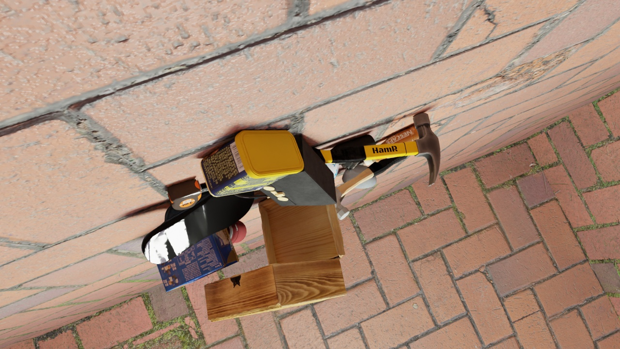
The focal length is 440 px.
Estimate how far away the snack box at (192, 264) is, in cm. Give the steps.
Edges: (161, 277), (233, 245)
Real size parallel to the image plane: about 19.7 cm
Apparent size = sqrt((233 - 161)^2 + (277 - 245)^2) = 79 px
Distance from the camera = focal length * real size / apparent size = 440 * 19.7 / 79 = 109.7 cm
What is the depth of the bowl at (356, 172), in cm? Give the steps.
Edges: (342, 178), (376, 178)
Real size parallel to the image plane: about 10.5 cm
Apparent size = 376 - 342 = 34 px
Distance from the camera = focal length * real size / apparent size = 440 * 10.5 / 34 = 135.9 cm
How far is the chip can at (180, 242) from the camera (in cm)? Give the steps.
Edges: (146, 254), (229, 230)
Real size parallel to the image plane: about 23.6 cm
Apparent size = sqrt((229 - 146)^2 + (254 - 230)^2) = 86 px
Distance from the camera = focal length * real size / apparent size = 440 * 23.6 / 86 = 120.7 cm
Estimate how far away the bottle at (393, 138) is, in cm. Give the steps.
Edges: (363, 161), (416, 130)
Real size parallel to the image plane: about 16.2 cm
Apparent size = sqrt((416 - 363)^2 + (161 - 130)^2) = 61 px
Distance from the camera = focal length * real size / apparent size = 440 * 16.2 / 61 = 116.9 cm
